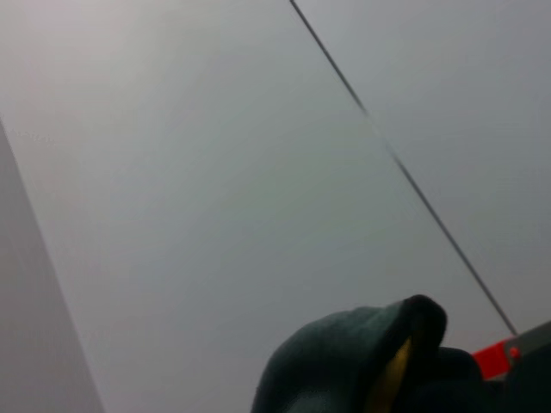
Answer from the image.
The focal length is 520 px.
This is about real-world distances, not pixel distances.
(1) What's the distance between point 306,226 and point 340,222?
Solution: 4.2 centimetres
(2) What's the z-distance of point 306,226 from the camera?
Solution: 63.9 centimetres
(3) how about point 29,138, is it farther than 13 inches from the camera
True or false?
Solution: True
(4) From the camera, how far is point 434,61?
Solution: 62.1 centimetres
